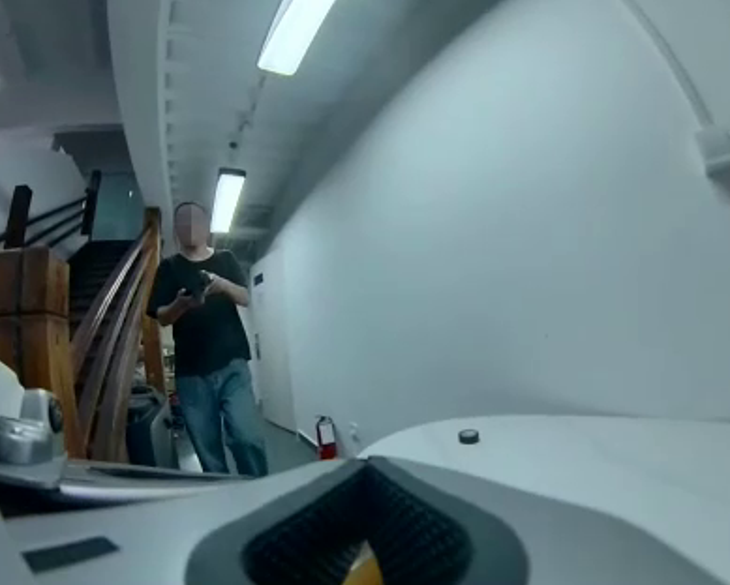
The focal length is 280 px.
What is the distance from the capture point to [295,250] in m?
2.438

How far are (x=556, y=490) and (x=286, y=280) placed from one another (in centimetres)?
258.8

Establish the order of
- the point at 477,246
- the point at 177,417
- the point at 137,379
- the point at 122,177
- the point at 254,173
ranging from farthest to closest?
the point at 122,177 → the point at 177,417 → the point at 254,173 → the point at 137,379 → the point at 477,246

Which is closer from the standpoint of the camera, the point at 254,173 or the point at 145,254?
the point at 145,254

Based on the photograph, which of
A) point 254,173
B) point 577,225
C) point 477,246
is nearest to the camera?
point 577,225

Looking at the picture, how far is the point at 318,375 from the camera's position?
2.079m

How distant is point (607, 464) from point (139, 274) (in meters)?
2.380

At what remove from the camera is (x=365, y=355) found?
151.9 cm

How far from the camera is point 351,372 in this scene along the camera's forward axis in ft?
5.390

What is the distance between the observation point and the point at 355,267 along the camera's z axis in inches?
62.56

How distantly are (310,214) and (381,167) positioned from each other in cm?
91.5

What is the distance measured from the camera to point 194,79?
131.5cm

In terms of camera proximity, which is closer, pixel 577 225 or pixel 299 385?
pixel 577 225

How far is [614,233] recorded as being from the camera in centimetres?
56.2

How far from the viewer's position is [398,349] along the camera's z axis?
1280 mm

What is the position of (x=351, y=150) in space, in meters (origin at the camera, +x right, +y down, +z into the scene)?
(-0.079, -0.846, 1.611)

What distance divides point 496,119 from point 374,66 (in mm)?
985

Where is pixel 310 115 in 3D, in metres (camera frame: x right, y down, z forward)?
(-0.384, -1.260, 1.840)

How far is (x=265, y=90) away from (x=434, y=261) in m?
1.518

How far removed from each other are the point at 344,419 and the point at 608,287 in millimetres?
1622

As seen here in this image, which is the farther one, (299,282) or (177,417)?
(177,417)

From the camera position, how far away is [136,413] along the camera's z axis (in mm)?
1383

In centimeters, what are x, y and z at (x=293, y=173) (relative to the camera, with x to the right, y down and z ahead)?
(-64.7, -109.2, 247.2)
